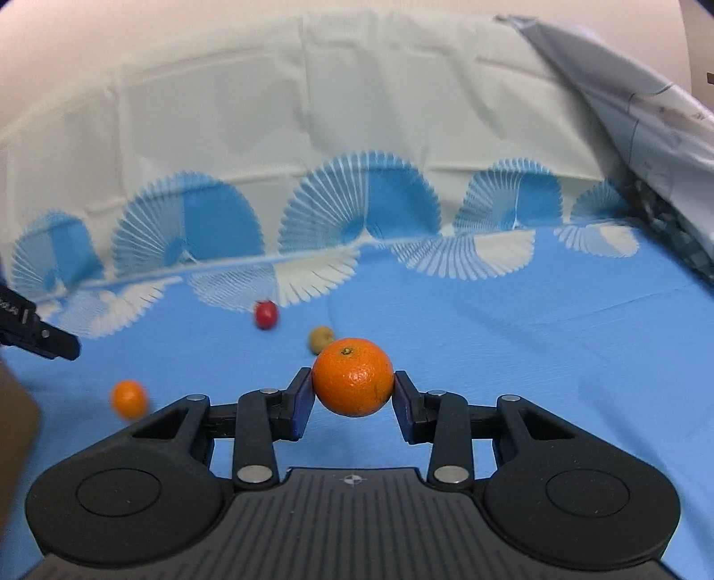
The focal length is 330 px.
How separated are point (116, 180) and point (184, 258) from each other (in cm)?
18.5

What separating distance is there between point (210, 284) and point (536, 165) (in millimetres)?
603

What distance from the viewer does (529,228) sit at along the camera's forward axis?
54.6cm

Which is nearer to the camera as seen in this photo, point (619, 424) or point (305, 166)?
point (619, 424)

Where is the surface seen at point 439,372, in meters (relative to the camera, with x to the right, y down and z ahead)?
(0.080, 0.068, 0.299)

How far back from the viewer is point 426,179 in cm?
50.7

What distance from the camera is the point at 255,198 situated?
0.482 metres

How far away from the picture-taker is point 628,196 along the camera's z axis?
0.566 metres

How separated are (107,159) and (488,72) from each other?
2.209ft

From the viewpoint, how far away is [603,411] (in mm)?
225

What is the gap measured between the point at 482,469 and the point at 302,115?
499 mm

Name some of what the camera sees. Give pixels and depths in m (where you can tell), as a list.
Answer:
- grey crumpled cover [625, 112]
- blue cloth [512, 358]: 0.302 m
- large orange mandarin [352, 376]: 0.124 m

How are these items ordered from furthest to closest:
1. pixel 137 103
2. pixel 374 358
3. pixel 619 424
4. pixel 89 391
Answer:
pixel 137 103 → pixel 89 391 → pixel 619 424 → pixel 374 358

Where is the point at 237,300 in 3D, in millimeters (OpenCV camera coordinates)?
(-155, 2, 428)

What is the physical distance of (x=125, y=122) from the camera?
1.290 feet

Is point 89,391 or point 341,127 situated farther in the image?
point 341,127

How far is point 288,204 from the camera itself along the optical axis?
0.494 m

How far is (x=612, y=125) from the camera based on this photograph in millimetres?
476
